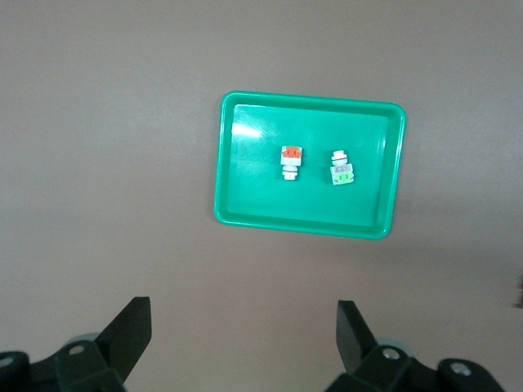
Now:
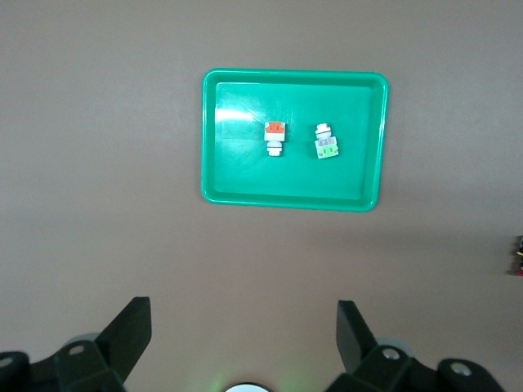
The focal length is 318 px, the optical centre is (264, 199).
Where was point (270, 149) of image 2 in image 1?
[286, 172]
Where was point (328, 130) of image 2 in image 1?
[344, 157]
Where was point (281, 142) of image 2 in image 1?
[297, 167]
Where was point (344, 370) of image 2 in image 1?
on the gripper
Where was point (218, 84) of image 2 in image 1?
[236, 106]
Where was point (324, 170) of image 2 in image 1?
[339, 196]
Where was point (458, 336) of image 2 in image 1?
hidden
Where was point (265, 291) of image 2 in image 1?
[272, 315]
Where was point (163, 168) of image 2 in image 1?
[175, 186]
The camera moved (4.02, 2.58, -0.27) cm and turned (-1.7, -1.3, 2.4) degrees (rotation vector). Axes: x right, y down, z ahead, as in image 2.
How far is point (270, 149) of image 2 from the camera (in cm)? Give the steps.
In image 1: (286, 172)
Lens distortion: small
With the camera's turn undone = (286, 172) rotated by (1.7, 1.3, -2.4) degrees = (292, 161)
Parallax in x = 292 - 270 = 22 px
Pixels from centre = 292 - 264 = 28 px
Depth = (focal length · move right - pixels from centre · move ahead) / parallax = (318 · 4.02 - 28 · (-0.27)) / 22 = (1278.36 - (-7.56)) / 22 = 1285.92 / 22 = 58.5 cm
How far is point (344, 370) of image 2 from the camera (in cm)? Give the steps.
In image 1: it moves with the camera, so can't triangulate
Depth ≈ 68.6 cm
